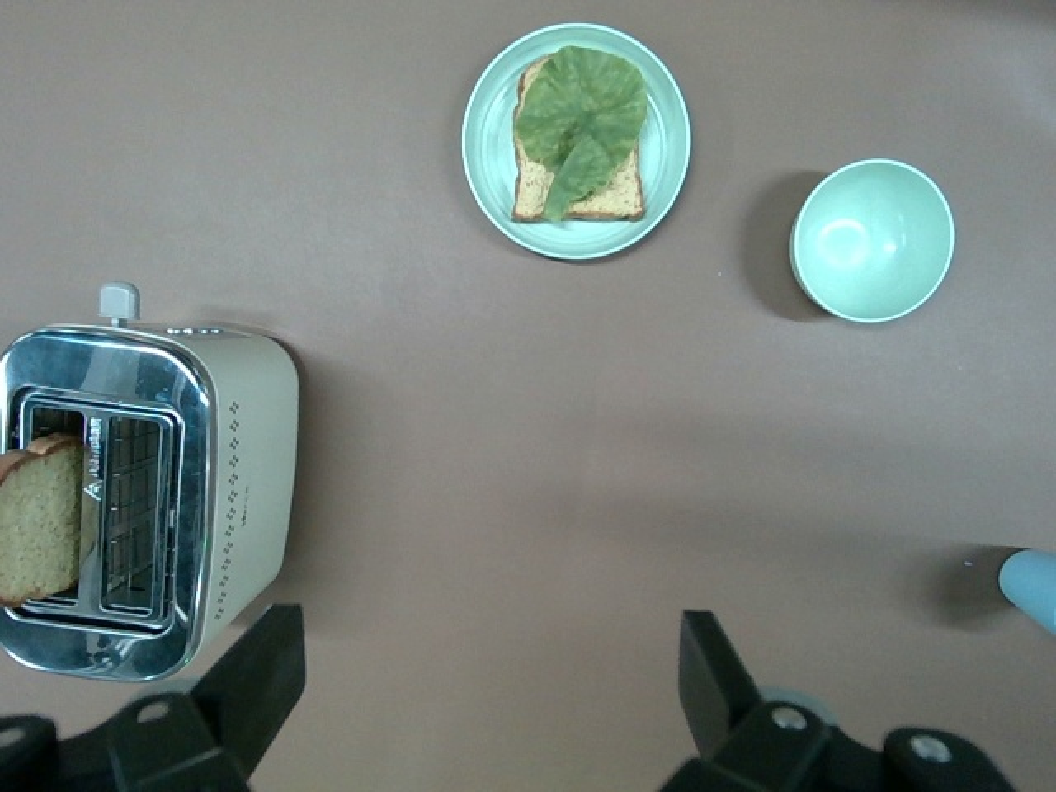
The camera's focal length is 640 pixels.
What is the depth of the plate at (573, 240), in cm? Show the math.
Real span ≈ 20.2 cm
Opposite edges: (494, 59), (657, 223)
Span in the image = √((657 - 494)² + (223 - 59)²) = 231 px
Distance from the camera = focal length × real span / span in the image = 640 × 20.2 / 231 = 56.0 cm
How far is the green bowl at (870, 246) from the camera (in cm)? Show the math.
Real span ≈ 13.3 cm
Opposite edges: (808, 197), (937, 283)
Span in the image = √((937 - 808)² + (283 - 197)²) = 155 px
Distance from the camera = focal length × real span / span in the image = 640 × 13.3 / 155 = 54.9 cm
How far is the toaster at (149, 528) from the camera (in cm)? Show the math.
Real span ≈ 25.5 cm
Opposite edges: (149, 325), (149, 678)
Span in the image = 678 - 325 = 353 px
Distance from the camera = focal length × real span / span in the image = 640 × 25.5 / 353 = 46.2 cm
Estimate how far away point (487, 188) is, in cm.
57.1
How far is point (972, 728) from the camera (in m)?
0.645
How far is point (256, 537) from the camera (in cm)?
52.9
